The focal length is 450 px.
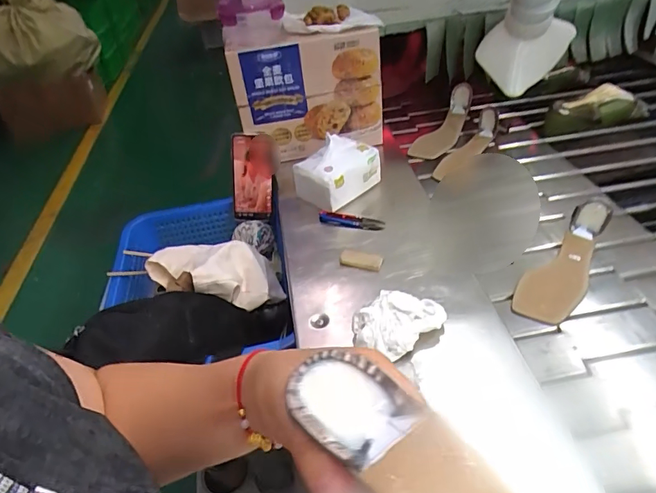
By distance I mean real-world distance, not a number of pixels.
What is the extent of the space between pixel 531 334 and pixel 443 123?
628 mm

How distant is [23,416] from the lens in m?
0.190

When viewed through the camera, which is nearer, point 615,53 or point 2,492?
point 2,492

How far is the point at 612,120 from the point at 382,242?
688mm

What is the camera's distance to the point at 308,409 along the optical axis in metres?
0.198

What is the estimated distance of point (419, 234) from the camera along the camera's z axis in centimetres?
68.7

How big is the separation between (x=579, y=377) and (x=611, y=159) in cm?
57.0

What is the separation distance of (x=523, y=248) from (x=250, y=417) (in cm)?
55.2

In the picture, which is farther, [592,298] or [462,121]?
[462,121]

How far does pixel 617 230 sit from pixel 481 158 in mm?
313

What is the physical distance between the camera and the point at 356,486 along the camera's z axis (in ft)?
0.568

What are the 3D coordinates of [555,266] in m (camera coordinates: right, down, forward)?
(0.338, 0.029, 0.666)

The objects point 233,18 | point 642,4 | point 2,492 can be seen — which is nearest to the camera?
point 2,492

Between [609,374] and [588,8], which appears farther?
[588,8]

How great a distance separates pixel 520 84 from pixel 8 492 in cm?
96.8

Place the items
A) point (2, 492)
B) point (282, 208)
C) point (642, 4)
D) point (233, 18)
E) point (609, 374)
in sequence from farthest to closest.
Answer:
point (642, 4), point (282, 208), point (233, 18), point (609, 374), point (2, 492)

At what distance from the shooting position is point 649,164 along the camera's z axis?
885mm

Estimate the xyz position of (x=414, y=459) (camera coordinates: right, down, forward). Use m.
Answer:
(0.033, 0.082, 0.172)

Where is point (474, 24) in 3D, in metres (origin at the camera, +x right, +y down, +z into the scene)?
(0.340, -0.514, 1.038)

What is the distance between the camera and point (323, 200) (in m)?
0.727

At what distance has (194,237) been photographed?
0.916m

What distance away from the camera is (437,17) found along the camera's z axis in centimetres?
101.1

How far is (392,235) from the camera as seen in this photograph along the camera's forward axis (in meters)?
0.696
